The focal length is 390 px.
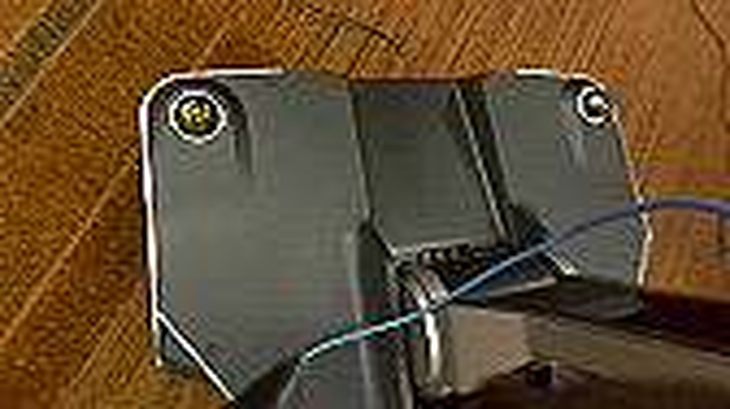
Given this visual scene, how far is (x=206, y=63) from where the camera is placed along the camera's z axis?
2.259ft

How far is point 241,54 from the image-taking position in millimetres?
710

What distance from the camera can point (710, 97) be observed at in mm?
1116

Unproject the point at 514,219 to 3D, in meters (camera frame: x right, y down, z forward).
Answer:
(0.195, 0.020, 0.511)

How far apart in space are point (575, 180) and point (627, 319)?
0.323 metres

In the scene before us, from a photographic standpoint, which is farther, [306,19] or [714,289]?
[714,289]

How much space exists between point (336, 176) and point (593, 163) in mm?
388

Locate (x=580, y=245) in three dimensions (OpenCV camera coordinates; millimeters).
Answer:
(294, 57, 538)

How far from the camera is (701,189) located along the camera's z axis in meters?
1.073

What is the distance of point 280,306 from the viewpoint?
0.395 m

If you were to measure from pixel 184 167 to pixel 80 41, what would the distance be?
434 mm

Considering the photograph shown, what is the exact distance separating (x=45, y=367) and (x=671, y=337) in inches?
30.11

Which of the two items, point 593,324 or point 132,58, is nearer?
point 593,324

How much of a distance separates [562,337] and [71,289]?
680 mm

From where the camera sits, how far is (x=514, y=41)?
0.915 metres

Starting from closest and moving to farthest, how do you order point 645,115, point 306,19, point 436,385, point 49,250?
point 436,385 → point 49,250 → point 306,19 → point 645,115

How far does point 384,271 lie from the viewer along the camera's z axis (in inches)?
15.86

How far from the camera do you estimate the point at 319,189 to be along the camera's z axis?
1.380 feet

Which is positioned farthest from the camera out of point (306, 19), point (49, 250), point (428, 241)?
point (306, 19)

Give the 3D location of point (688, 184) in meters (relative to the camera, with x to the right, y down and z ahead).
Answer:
(0.872, -0.053, 1.059)

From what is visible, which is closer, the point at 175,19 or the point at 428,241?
the point at 428,241

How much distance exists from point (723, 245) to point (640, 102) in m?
0.477

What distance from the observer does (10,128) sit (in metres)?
0.600
